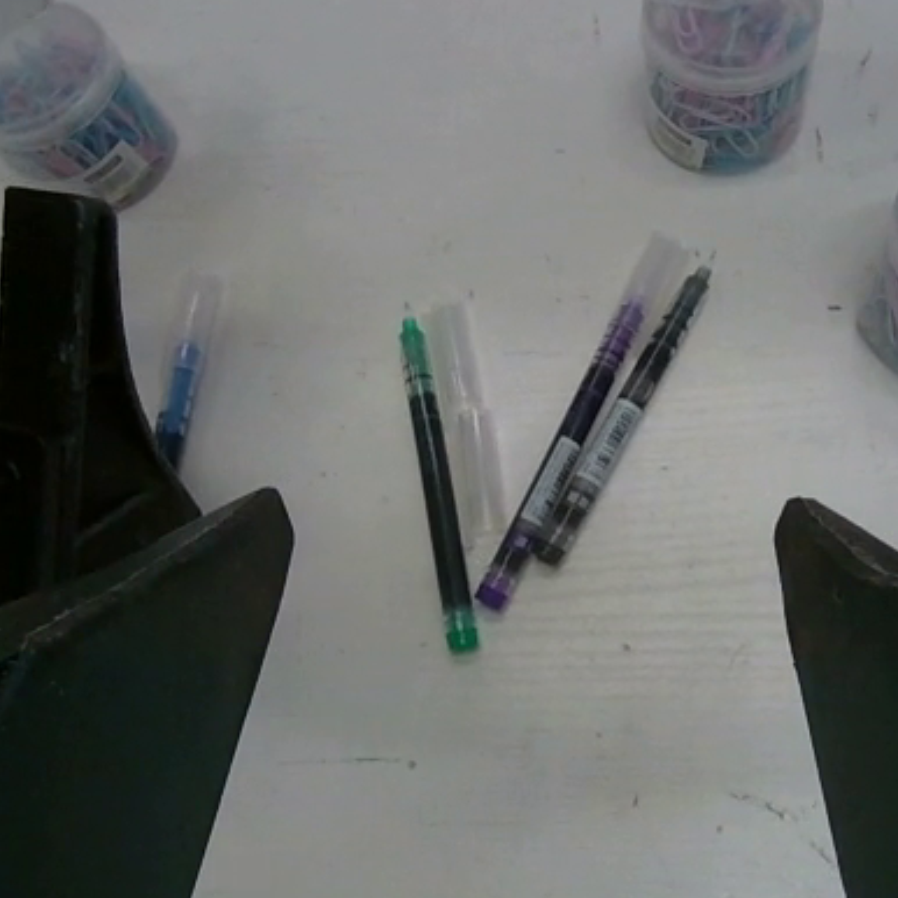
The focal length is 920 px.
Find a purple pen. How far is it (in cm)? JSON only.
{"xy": [664, 264], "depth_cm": 31.8}
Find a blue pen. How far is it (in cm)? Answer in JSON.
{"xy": [203, 289], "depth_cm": 34.0}
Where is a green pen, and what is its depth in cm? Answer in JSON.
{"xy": [461, 636], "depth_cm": 27.6}
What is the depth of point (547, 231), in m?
0.34
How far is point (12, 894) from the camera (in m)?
0.08
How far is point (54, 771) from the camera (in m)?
0.08
